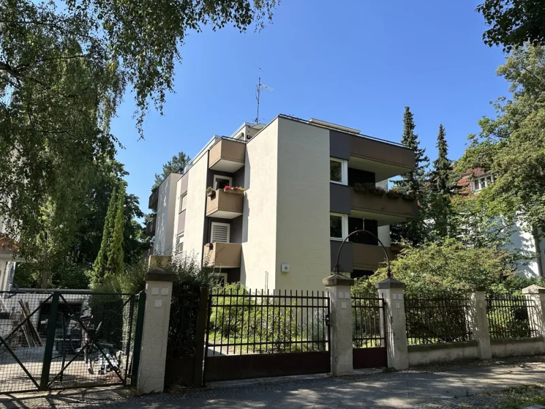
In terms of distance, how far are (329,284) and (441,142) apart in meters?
27.9

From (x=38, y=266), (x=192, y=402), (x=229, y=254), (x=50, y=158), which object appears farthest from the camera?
(x=38, y=266)

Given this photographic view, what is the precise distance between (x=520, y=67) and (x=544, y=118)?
20.2 feet

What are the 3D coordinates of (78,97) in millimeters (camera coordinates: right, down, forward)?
(-4522, -2494, 8977)

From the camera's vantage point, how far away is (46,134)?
855 cm

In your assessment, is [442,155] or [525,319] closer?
[525,319]

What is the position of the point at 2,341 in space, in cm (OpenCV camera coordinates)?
(-476, 241, 680)

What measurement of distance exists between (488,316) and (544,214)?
9.99m

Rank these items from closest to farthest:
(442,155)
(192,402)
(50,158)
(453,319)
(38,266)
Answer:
(192,402), (50,158), (453,319), (38,266), (442,155)

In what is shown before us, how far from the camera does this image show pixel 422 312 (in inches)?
422

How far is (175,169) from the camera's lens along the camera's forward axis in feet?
170

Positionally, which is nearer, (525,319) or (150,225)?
(525,319)

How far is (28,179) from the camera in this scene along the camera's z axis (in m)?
8.62

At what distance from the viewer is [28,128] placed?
838 centimetres

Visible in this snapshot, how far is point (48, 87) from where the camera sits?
8812 mm

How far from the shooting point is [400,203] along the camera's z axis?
64.2ft

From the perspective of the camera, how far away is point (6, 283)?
60.2ft

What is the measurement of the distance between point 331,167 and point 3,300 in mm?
13908

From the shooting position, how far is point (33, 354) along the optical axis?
905cm

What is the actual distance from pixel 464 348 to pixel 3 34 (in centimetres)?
1384

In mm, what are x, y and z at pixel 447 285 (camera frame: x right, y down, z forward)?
(5544, 2561, 12250)

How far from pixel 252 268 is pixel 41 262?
37.9 feet

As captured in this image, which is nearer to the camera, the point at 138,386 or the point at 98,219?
the point at 138,386
